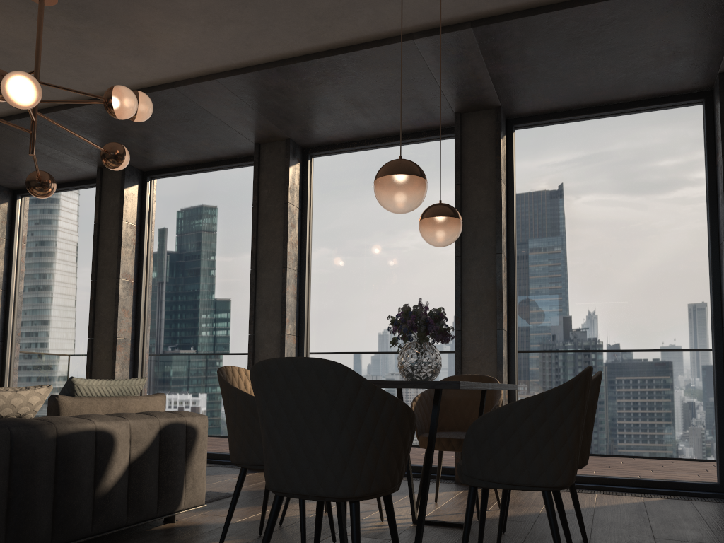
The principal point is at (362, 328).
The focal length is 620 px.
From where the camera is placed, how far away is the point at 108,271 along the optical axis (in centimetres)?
642

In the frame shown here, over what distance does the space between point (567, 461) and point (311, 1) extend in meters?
3.07

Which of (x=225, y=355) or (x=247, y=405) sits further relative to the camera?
(x=225, y=355)

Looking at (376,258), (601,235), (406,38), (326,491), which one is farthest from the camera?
(376,258)

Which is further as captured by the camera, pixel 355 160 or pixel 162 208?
pixel 162 208

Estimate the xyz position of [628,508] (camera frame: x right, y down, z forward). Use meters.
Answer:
(1.69, 1.14, 3.97)

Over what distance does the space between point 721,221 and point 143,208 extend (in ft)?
17.6

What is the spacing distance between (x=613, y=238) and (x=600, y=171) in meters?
0.56

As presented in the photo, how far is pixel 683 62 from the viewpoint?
14.2ft

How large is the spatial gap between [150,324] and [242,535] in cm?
390

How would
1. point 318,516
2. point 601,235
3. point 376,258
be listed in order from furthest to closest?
point 376,258, point 601,235, point 318,516

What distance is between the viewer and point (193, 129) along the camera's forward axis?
556 cm

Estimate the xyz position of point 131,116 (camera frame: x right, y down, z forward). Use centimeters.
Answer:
(-135, -125, 367)

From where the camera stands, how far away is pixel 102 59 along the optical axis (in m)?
4.48

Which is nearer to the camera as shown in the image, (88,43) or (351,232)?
(88,43)

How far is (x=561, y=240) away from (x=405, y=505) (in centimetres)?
250

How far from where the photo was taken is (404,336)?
2975 millimetres

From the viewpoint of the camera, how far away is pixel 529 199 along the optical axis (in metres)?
5.16

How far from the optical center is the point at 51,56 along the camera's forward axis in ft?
14.6

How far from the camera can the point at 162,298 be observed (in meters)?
6.47

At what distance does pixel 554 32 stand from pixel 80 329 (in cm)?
552

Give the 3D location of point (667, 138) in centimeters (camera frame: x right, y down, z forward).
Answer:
(236, -147, 481)

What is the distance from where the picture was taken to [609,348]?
15.8 ft
